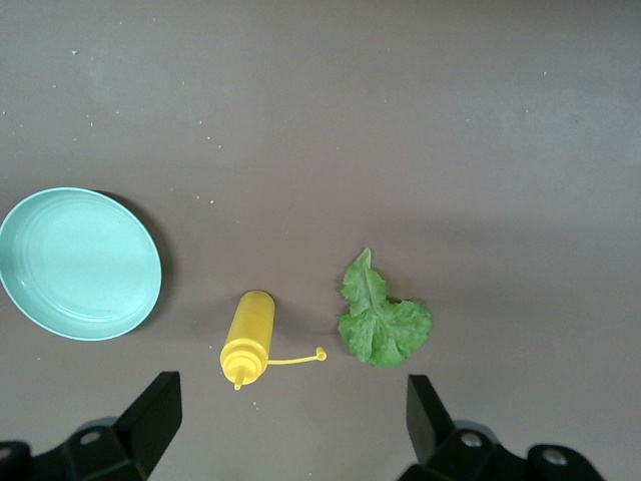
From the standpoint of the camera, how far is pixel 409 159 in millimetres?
475

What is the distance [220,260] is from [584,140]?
48.0 centimetres

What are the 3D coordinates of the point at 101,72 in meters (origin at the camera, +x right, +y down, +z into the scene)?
(-0.255, -0.195, 0.441)

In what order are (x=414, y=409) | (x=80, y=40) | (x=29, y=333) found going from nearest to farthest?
(x=414, y=409) < (x=80, y=40) < (x=29, y=333)

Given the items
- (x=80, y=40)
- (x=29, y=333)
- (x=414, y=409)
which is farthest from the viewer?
(x=29, y=333)

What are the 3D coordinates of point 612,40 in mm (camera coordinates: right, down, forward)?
(337, -234, 447)

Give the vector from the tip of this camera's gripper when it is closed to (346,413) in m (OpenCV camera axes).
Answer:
(0.045, 0.191, 0.403)

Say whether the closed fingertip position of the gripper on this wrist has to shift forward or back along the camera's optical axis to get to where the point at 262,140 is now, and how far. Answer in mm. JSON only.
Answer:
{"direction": "forward", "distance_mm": 301}

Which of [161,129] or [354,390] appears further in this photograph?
[354,390]

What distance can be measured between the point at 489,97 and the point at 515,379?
393 millimetres

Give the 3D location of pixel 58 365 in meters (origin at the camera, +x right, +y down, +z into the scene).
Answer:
(-0.370, 0.172, 0.536)

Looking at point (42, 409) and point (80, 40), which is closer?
point (80, 40)

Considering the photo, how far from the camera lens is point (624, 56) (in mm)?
452

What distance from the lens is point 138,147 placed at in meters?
0.464

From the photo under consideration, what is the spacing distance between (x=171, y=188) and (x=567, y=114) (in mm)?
492

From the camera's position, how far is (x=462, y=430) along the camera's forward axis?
110 mm

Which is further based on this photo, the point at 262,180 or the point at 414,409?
the point at 262,180

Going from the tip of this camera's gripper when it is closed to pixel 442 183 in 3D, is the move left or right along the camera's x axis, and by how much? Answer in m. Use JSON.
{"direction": "right", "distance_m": 0.160}

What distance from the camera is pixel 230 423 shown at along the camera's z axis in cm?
56.7

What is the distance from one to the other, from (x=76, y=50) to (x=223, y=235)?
0.266 metres

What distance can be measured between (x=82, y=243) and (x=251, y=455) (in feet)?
1.276

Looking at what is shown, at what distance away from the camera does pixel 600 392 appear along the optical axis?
1.862ft

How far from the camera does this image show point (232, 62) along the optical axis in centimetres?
44.2

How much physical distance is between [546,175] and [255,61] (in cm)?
38.1

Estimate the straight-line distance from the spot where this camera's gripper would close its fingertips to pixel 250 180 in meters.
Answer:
0.350

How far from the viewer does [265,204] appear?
0.485m

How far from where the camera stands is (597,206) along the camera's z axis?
496 mm
